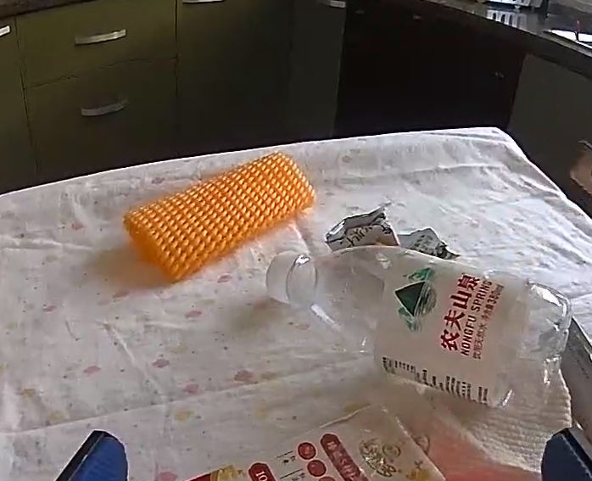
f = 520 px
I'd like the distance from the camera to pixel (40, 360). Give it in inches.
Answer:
roughly 10.9 inches
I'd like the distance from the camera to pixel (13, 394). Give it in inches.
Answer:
roughly 10.0 inches
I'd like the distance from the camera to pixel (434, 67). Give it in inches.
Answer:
roughly 46.4 inches
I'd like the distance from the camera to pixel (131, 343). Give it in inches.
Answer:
roughly 11.6 inches
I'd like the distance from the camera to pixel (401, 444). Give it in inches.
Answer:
roughly 8.3 inches
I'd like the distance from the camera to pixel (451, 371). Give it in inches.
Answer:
roughly 9.4 inches
